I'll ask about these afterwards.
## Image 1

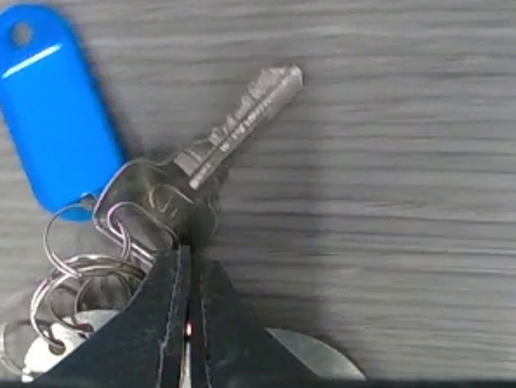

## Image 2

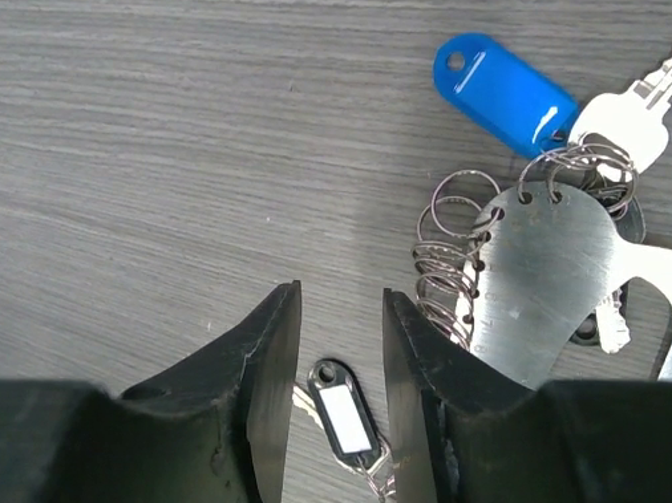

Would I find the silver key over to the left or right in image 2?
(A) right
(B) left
A
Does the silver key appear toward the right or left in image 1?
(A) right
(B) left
B
